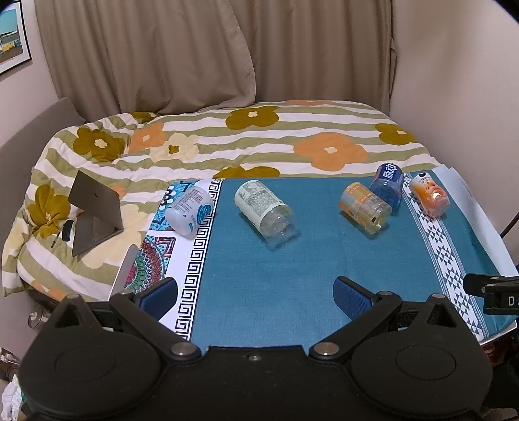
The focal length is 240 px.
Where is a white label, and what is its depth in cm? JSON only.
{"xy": [255, 199], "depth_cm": 39.0}
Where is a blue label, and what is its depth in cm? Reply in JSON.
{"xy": [388, 171], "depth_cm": 41.0}
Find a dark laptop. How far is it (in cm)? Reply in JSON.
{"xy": [101, 211], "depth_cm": 69.1}
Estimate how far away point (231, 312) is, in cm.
32.6
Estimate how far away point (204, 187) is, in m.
0.52
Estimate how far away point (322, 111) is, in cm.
113.6
